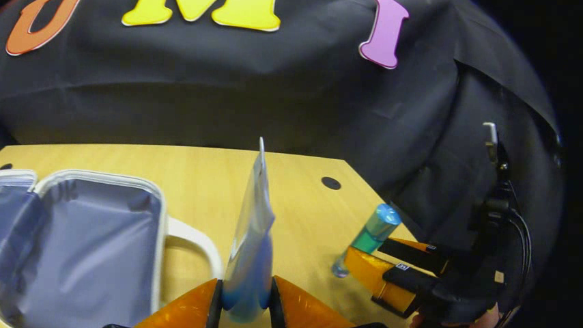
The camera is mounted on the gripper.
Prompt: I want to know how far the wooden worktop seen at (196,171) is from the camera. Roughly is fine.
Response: The camera is 40 centimetres from the wooden worktop seen at (196,171).

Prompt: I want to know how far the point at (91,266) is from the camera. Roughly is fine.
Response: The camera is 14 centimetres from the point at (91,266).

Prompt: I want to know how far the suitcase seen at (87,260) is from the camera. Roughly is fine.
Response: The camera is 15 centimetres from the suitcase seen at (87,260).

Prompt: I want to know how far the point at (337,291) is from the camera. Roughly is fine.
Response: The camera is 25 centimetres from the point at (337,291).

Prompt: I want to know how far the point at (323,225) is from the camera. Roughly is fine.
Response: The camera is 37 centimetres from the point at (323,225).

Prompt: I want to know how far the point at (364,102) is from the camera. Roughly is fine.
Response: The camera is 56 centimetres from the point at (364,102).

